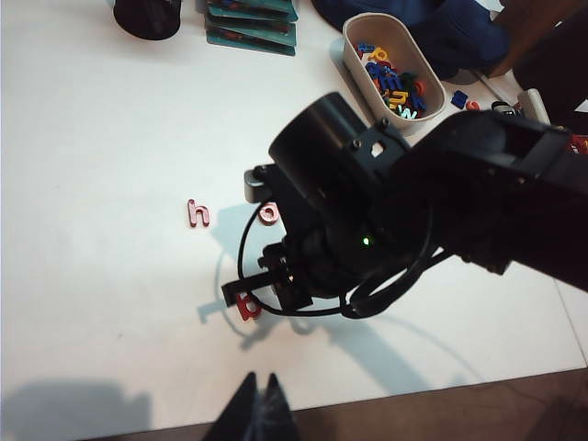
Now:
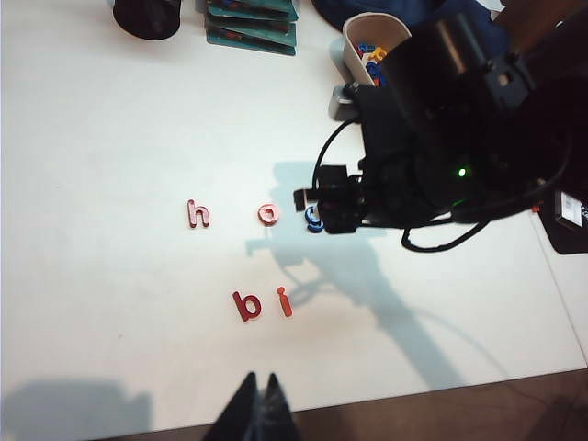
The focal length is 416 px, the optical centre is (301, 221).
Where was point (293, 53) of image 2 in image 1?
[293, 53]
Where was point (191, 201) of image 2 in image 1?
[191, 201]
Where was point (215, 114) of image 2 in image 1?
[215, 114]
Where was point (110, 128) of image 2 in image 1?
[110, 128]
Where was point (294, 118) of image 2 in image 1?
hidden
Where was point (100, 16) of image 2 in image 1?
[100, 17]
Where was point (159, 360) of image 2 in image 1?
[159, 359]
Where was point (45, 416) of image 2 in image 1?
[45, 415]
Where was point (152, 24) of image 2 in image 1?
[153, 24]
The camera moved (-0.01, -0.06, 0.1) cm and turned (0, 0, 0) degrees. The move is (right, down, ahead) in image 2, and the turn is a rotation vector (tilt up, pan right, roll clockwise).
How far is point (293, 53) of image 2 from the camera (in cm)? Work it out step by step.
Same point in image 1: (293, 53)
Lens distortion: small
With the camera's turn undone = (293, 53) rotated by (0, 0, 0) degrees = (293, 53)
Parallax in x = 293 - 293 = 0 px, too small to triangulate
Estimated depth ≈ 62.9 cm
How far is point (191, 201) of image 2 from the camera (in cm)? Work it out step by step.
Same point in image 1: (191, 201)
Lens distortion: small
With the camera's turn undone = (191, 201) rotated by (0, 0, 0) degrees = (191, 201)
Parallax in x = 191 - 191 = 0 px, too small to triangulate
Estimated depth ≈ 46.6 cm
